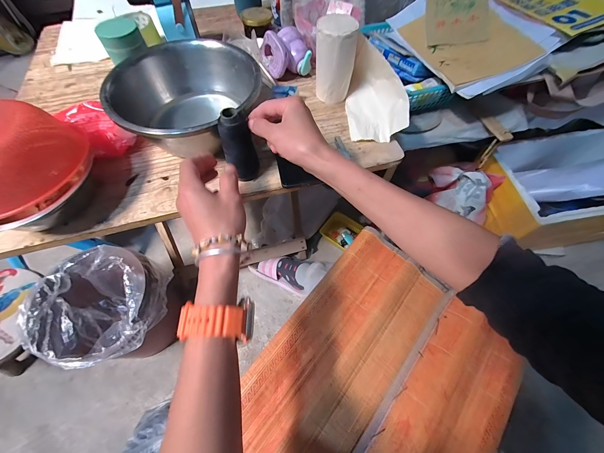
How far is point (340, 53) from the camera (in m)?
0.43
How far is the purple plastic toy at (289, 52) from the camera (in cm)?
50.8
